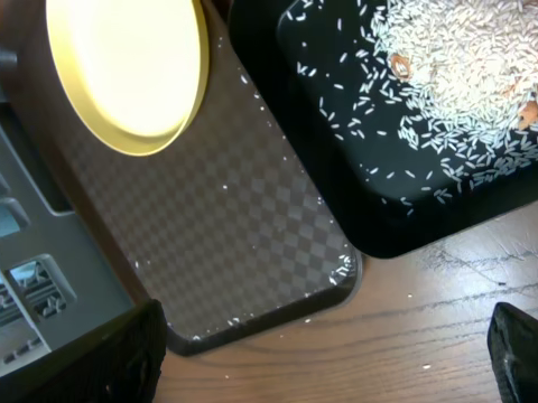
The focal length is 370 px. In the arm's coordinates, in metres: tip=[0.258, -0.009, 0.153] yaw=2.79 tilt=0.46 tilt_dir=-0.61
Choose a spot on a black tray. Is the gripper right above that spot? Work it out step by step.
Black tray: at (387, 233)
Going straight down, the gripper lands at: (433, 184)
Offset right in the image ≈ -0.026 m
Offset up in the image ≈ -0.035 m
Image right, in the arm's axes = (cos(yaw), sin(yaw)) = (cos(2.79), sin(2.79)) = (-0.939, 0.344)
Image up, in the arm's axes = (-sin(yaw), cos(yaw)) = (-0.344, -0.939)
Move = offset right * image right + offset up * image up = -0.026 * (-0.939, 0.344) + (-0.035) * (-0.344, -0.939) = (0.036, 0.024) m
Goal = tip + move = (0.258, -0.009) + (0.036, 0.024) = (0.294, 0.015) m
Length of the move = sqrt(0.036^2 + 0.024^2) = 0.043 m
Lined up (within 0.02 m)? 0.043 >= 0.02, so no
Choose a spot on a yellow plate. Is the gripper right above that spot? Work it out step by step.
Yellow plate: at (128, 44)
Going straight down, the gripper lands at: (433, 184)
Offset right in the image ≈ -0.267 m
Offset up in the image ≈ 0.094 m
Image right, in the arm's axes = (cos(yaw), sin(yaw)) = (cos(2.79), sin(2.79)) = (-0.939, 0.344)
Image up, in the arm's axes = (-sin(yaw), cos(yaw)) = (-0.344, -0.939)
Move = offset right * image right + offset up * image up = -0.267 * (-0.939, 0.344) + 0.094 * (-0.344, -0.939) = (0.218, -0.180) m
Goal = tip + move = (0.258, -0.009) + (0.218, -0.180) = (0.476, -0.189) m
Length of the move = sqrt(0.218^2 + (-0.180)^2) = 0.283 m
Lined up (within 0.02 m)? 0.283 >= 0.02, so no
